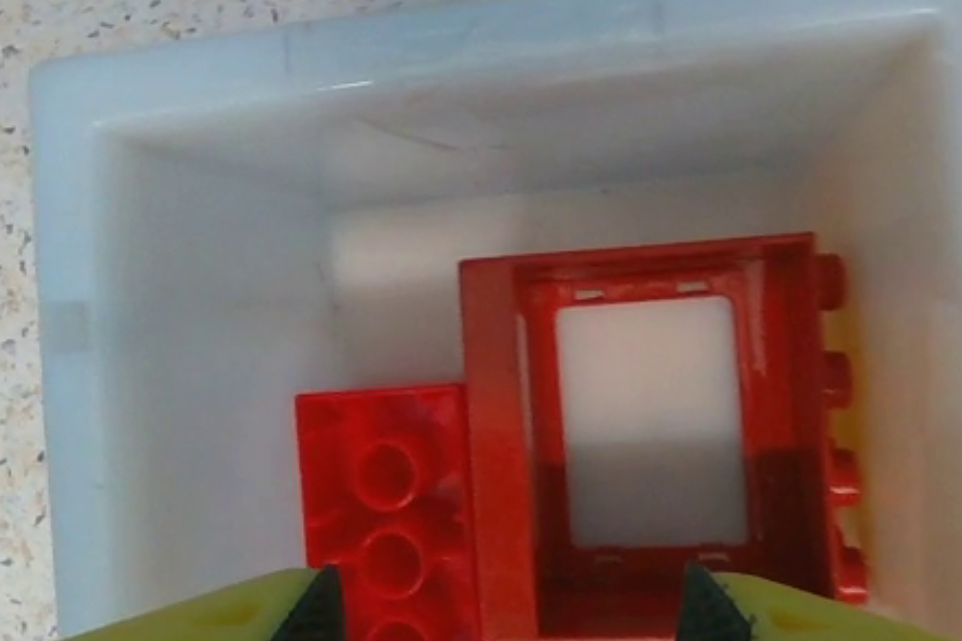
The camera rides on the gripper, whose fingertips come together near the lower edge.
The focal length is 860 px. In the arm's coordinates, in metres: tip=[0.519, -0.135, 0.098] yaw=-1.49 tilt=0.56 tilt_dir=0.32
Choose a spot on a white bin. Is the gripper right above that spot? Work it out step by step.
White bin: at (192, 148)
Spot straight below the gripper: (566, 512)
Gap right in the image ≈ -0.046 m
Gap up in the image ≈ 0.057 m
Image right, in the arm's axes = (cos(yaw), sin(yaw)) = (cos(-1.49), sin(-1.49)) = (0.081, -0.997)
Image up, in the arm's axes = (-sin(yaw), cos(yaw)) = (0.997, 0.081)
Move = gap right × image right + gap up × image up = -0.046 × (0.081, -0.997) + 0.057 × (0.997, 0.081) = (0.053, 0.050) m
Target = tip + move = (0.519, -0.135) + (0.053, 0.050) = (0.572, -0.085) m
Distance to move = √(0.053² + 0.050²) = 0.073 m
Lined up (within 0.02 m)? 0.073 ≥ 0.02, so no
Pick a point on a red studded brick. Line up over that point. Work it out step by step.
Red studded brick: at (386, 556)
Spot straight below the gripper: (566, 512)
Gap right in the image ≈ -0.032 m
Gap up in the image ≈ -0.007 m
Image right, in the arm's axes = (cos(yaw), sin(yaw)) = (cos(-1.49), sin(-1.49)) = (0.081, -0.997)
Image up, in the arm's axes = (-sin(yaw), cos(yaw)) = (0.997, 0.081)
Move = gap right × image right + gap up × image up = -0.032 × (0.081, -0.997) + (-0.007) × (0.997, 0.081) = (-0.010, 0.031) m
Target = tip + move = (0.519, -0.135) + (-0.010, 0.031) = (0.509, -0.104) m
Distance to move = √((-0.010)² + 0.031²) = 0.033 m
Lined up before the move (within 0.02 m)? 0.033 ≥ 0.02, so no
